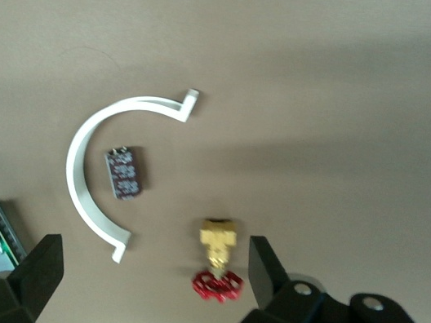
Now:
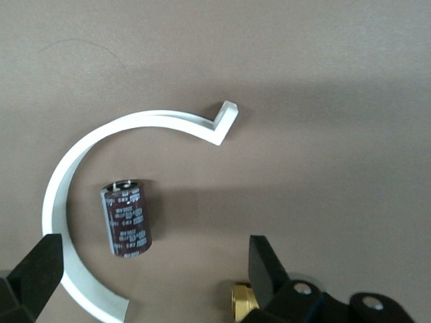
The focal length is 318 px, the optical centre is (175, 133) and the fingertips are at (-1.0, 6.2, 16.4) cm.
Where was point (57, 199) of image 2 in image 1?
[76, 161]
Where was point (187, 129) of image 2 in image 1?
[162, 111]
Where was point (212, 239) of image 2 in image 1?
[187, 188]
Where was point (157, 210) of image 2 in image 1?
[147, 167]
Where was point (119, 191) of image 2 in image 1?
[117, 154]
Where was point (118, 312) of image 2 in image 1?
[123, 239]
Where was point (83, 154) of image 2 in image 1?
[92, 129]
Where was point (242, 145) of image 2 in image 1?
[205, 120]
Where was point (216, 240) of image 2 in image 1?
[190, 188]
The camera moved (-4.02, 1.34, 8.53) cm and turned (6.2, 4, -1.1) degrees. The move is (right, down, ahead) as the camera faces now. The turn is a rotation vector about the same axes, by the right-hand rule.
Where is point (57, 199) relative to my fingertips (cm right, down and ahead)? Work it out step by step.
Same point in image 1: (76, 161)
Lens distortion: small
Without the rotation = (76, 161) rotated by (-6.2, -4, 1.1) degrees = (48, 195)
Shift in x = 48 - 57 = -9 px, too small to triangulate
Depth by eye: about 22.3 cm
Right of the camera = (x - centre x) * depth / focal length = (57 - 175) * 22.3 / 318 = -8.3 cm
Down from the camera = (y - centre y) * depth / focal length = (199 - 133) * 22.3 / 318 = 4.6 cm
Offset = (right, down, depth) - fingertips = (-8.3, 4.6, 22.3) - (-1.0, 6.2, 16.4) = (-7.3, -1.6, 5.9) cm
Between the fingers? no
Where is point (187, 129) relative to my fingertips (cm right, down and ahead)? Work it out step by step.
Same point in image 1: (162, 111)
Lens distortion: small
Without the rotation = (162, 111) rotated by (-6.2, -4, 1.1) degrees = (140, 145)
Shift in x = 140 - 187 = -47 px
Pixels from centre = 140 - 175 = -35 px
Depth = (focal length * move right - pixels from centre * move ahead) / shift = (318 * (-4.02) - (-35) * 8.53) / (-47) = (-1278.36 - (-298.55)) / (-47) = -979.81 / (-47) = 20.8 cm
Right of the camera = (x - centre x) * depth / focal length = (187 - 175) * 20.8 / 318 = 0.8 cm
Down from the camera = (y - centre y) * depth / focal length = (129 - 133) * 20.8 / 318 = -0.3 cm
Offset = (right, down, depth) - fingertips = (0.8, -0.3, 20.8) - (-1.0, 6.2, 16.4) = (1.8, -6.5, 4.4) cm
Between the fingers? no
